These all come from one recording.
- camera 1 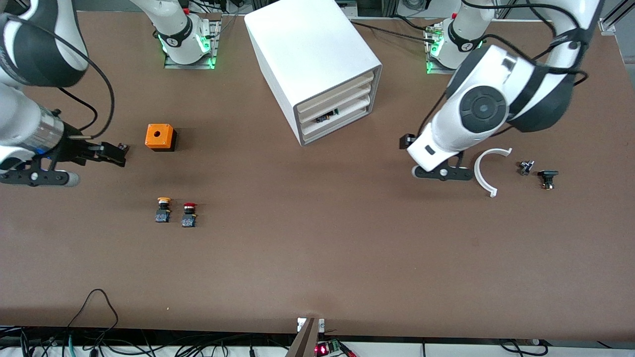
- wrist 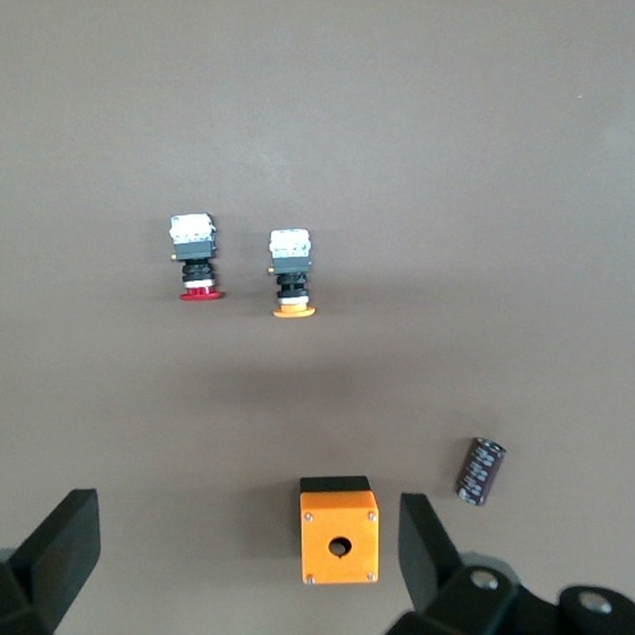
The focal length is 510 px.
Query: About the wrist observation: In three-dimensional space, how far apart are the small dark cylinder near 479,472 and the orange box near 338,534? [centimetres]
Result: Looks like 15.8 cm.
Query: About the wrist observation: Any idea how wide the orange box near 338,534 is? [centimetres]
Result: Approximately 7.3 cm.
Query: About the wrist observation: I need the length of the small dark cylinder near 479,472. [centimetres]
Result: I'd put the small dark cylinder near 479,472 at 6.6 cm.
